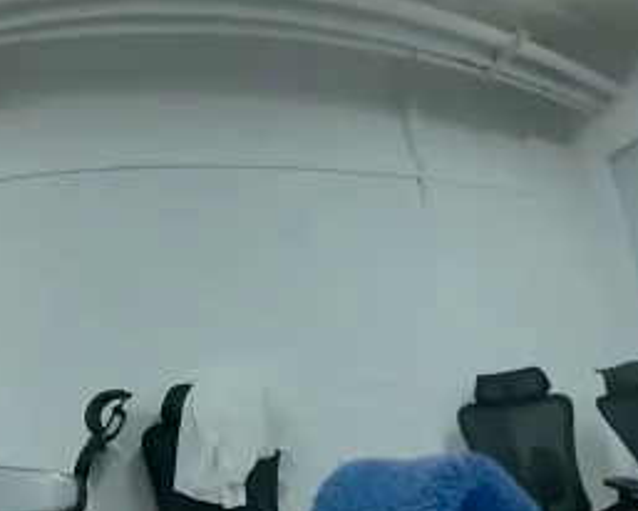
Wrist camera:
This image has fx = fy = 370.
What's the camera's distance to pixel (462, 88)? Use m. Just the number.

2.52

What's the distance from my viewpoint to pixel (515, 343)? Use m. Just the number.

1.80

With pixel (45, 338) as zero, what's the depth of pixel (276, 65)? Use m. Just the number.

0.80

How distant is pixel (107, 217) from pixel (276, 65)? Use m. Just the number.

1.29

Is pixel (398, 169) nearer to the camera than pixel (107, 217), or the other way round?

pixel (107, 217)

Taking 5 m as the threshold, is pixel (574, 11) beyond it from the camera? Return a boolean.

false

